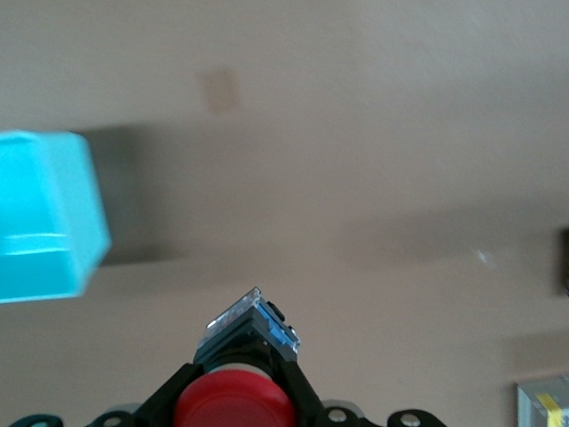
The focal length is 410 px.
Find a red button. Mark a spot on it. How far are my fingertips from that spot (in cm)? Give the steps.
Where the fingertips would meet: at (240, 382), depth: about 16.4 cm
Red button: at (234, 417), depth: about 12.2 cm
Forward = object depth - fingertip depth = 12.2 - 16.4 = -4.2 cm
Right of the fingertips: about 0.1 cm
Down from the fingertips: about -0.5 cm
Distance = sqrt(forward^2 + right^2 + down^2) = sqrt((-4.2)^2 + 0.1^2 + (-0.5)^2) = 4.2 cm
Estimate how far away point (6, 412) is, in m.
0.389
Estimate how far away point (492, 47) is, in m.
0.283
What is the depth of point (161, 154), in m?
0.309
